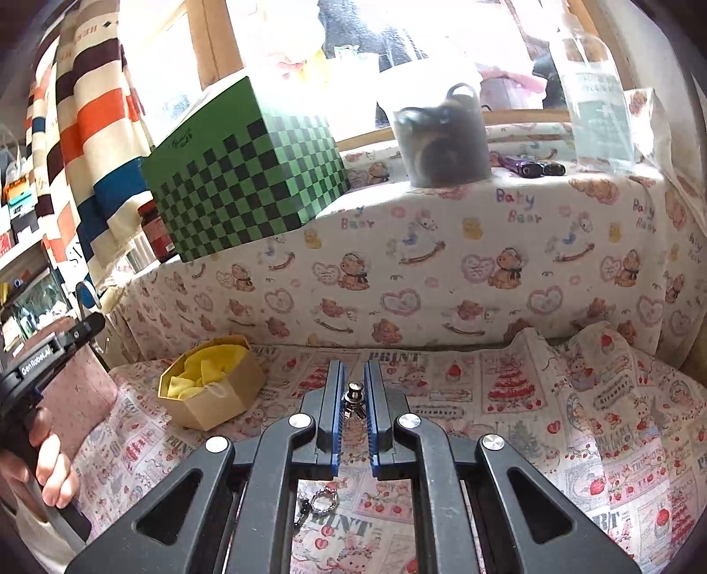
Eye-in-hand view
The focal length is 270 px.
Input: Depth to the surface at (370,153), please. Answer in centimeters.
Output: Close to 27.9 cm.
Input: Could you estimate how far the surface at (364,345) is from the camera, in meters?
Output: I'd estimate 0.289 m.
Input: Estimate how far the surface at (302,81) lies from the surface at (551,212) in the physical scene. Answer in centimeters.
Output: Roughly 66.5 cm.
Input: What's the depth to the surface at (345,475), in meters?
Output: Estimated at 0.161 m.
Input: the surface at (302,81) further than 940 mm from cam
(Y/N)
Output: N
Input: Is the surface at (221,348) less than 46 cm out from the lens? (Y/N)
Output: Y
